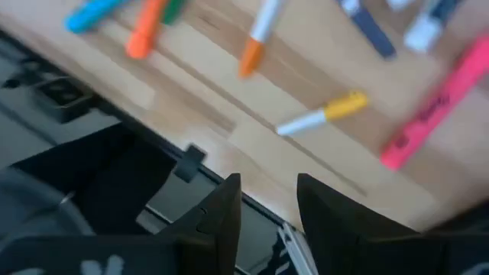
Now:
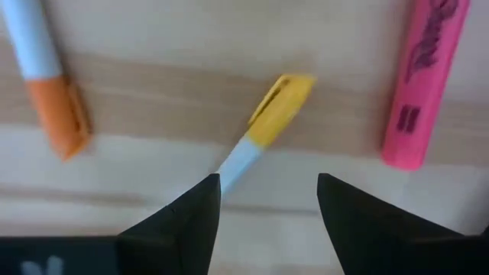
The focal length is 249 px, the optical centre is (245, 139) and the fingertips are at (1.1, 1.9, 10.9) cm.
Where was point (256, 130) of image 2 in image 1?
[328, 109]
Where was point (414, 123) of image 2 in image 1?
[403, 145]
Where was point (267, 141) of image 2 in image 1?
[330, 117]
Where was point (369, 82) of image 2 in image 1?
[395, 115]
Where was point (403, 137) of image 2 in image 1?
[394, 149]
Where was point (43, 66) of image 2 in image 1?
[262, 35]
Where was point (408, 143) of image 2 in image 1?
[395, 154]
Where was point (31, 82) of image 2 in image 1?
[251, 39]
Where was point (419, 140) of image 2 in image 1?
[401, 155]
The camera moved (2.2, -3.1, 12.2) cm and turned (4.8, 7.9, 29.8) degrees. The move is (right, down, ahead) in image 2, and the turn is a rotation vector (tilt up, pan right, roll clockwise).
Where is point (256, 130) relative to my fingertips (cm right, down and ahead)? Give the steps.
Same point in image 1: (328, 109)
Lens distortion: small
Without the rotation = (328, 109) rotated by (-4.8, -7.9, -29.8) degrees = (273, 103)
Parallax in y = 103 - 130 = -27 px
Pixels from centre = 103 - 139 = -36 px
Depth = (focal length × move down - pixels from centre × move ahead) / parallax = (249 × (-3.1) - (-36) × 12.2) / (-27) = (-771.9 - (-439.2)) / (-27) = -332.7 / (-27) = 12.3 cm
Right of the camera = (x - centre x) × depth / focal length = (256 - 245) × 12.3 / 249 = 0.5 cm
Down from the camera = (y - centre y) × depth / focal length = (130 - 139) × 12.3 / 249 = -0.4 cm
Offset = (right, down, depth) - fingertips = (0.5, -0.4, 12.3) - (1.1, 1.9, 10.9) = (-0.6, -2.3, 1.4) cm
Between the fingers? no
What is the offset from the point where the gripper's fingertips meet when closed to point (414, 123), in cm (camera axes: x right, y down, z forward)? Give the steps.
Same point in image 1: (403, 145)
Lens distortion: small
Without the rotation = (403, 145) rotated by (-4.8, -7.9, -29.8) degrees = (348, 99)
Parallax in x = 348 - 414 = -66 px
Pixels from centre = 348 - 245 = 103 px
Depth = (focal length × move right - pixels from centre × move ahead) / parallax = (249 × 2.2 - 103 × 12.2) / (-66) = (547.8 - 1256.6) / (-66) = -708.8 / (-66) = 10.7 cm
Right of the camera = (x - centre x) × depth / focal length = (414 - 245) × 10.7 / 249 = 7.3 cm
Down from the camera = (y - centre y) × depth / focal length = (123 - 139) × 10.7 / 249 = -0.7 cm
Offset = (right, down, depth) - fingertips = (7.3, -0.7, 10.7) - (1.1, 1.9, 10.9) = (6.2, -2.6, -0.2) cm
Between the fingers? no
